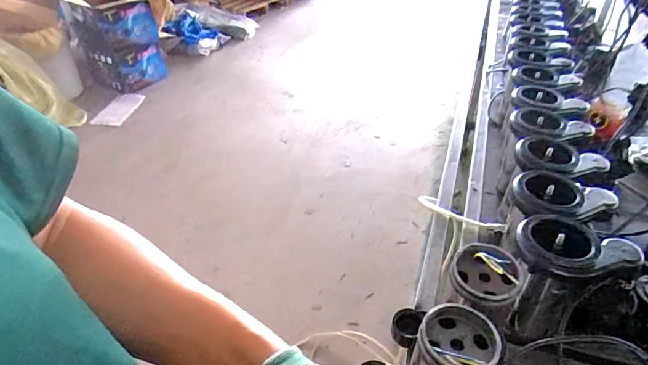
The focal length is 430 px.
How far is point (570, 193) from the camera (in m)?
0.73
